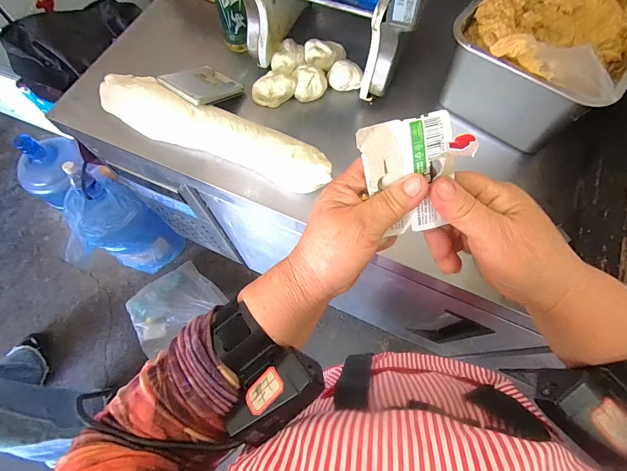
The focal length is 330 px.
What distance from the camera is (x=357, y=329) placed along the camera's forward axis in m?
1.255

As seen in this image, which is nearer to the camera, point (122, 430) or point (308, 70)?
point (122, 430)

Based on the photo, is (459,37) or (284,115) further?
(284,115)

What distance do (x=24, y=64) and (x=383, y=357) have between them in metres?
1.182

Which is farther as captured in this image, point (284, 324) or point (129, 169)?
point (129, 169)

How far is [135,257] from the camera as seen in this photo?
49.14 inches

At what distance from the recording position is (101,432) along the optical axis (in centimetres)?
22.9

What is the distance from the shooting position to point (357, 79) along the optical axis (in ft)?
2.083

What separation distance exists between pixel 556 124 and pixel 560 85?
90 mm

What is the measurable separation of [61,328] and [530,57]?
1.646 m

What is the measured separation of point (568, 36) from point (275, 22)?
1.644 ft

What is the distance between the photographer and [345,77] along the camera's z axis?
0.637 metres

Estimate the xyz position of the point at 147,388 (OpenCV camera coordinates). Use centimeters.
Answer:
(-11.8, 10.8, 23.2)

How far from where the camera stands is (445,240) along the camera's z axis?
245 millimetres

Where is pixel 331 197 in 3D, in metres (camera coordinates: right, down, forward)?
(0.013, -0.027, 0.232)

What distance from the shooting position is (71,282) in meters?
1.378

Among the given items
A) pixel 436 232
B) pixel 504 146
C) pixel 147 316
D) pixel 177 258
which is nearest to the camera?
pixel 436 232

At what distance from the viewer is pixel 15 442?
0.850 metres

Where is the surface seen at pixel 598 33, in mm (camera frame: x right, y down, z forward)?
(452, -321, 519)

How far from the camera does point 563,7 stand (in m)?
0.518

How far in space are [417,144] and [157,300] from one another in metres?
1.233

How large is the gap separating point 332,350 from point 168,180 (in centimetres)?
84.4

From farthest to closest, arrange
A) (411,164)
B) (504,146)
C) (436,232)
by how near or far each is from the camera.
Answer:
(504,146)
(436,232)
(411,164)
